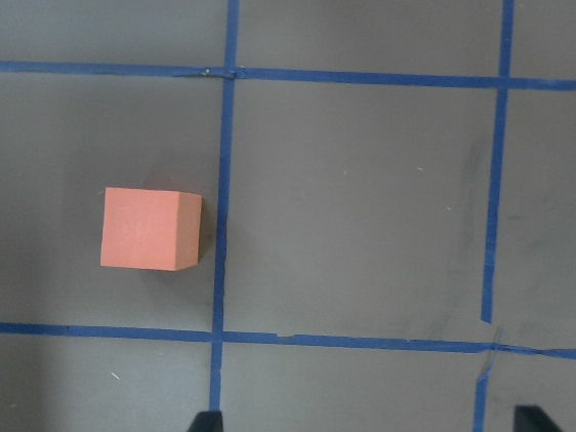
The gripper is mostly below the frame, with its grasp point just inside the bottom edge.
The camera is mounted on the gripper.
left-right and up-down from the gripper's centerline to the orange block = 15.3 centimeters to the left, 5.2 centimeters up
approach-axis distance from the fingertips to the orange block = 21.6 centimeters
